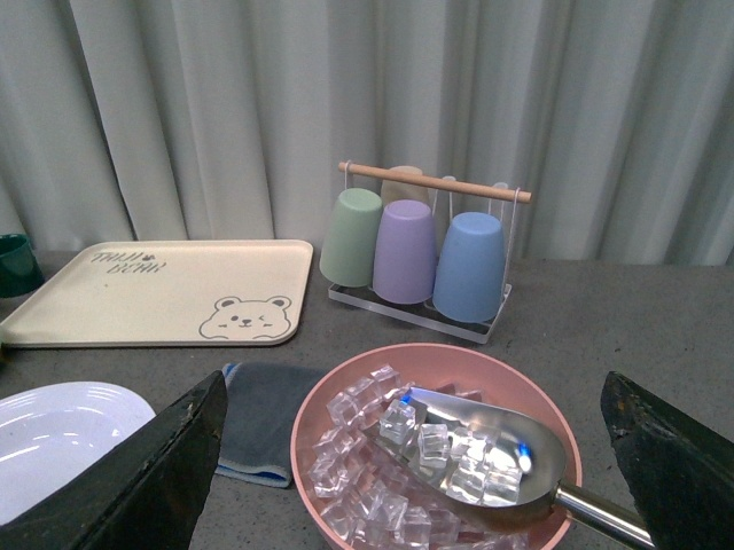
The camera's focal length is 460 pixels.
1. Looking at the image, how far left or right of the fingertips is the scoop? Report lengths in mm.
right 74 millimetres
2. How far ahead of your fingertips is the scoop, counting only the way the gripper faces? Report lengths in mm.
90 millimetres
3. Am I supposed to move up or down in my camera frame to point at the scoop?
down
